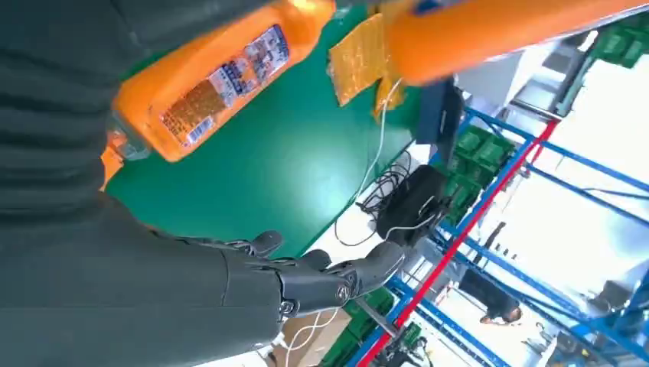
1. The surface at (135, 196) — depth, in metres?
0.445m.
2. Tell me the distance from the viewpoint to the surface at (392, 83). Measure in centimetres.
I'd say 71.9cm.
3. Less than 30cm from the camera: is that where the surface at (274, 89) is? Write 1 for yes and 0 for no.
0
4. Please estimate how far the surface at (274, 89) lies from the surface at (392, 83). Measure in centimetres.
Roughly 31.2cm in a straight line.
